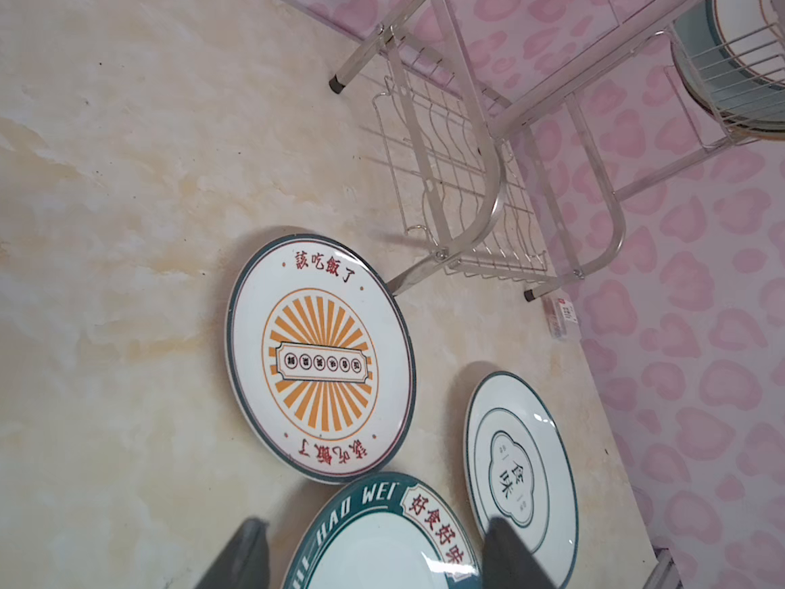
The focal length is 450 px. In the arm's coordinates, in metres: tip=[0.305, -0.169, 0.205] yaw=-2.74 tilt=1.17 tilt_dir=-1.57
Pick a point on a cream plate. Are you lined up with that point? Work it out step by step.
Cream plate: pixel (319, 345)
Where the gripper would land if lowered vertically: (87, 567)
Gap right in the picture ≈ 0.125 m
Gap up in the picture ≈ 0.144 m
Picture right, in the arm's axes = (cos(yaw), sin(yaw)) = (cos(-2.74), sin(-2.74)) = (-0.920, -0.391)
Picture up, in the arm's axes = (-sin(yaw), cos(yaw)) = (0.391, -0.920)
Move = gap right · picture right + gap up · picture up = 0.125 · (-0.920, -0.391) + 0.144 · (0.391, -0.920) = (-0.059, -0.181) m
Goal = tip + move = (0.305, -0.169) + (-0.059, -0.181) = (0.246, -0.350) m
Distance to move = √((-0.059)² + (-0.181)²) = 0.190 m
Lined up (within 0.02 m)? 0.190 ≥ 0.02, so no
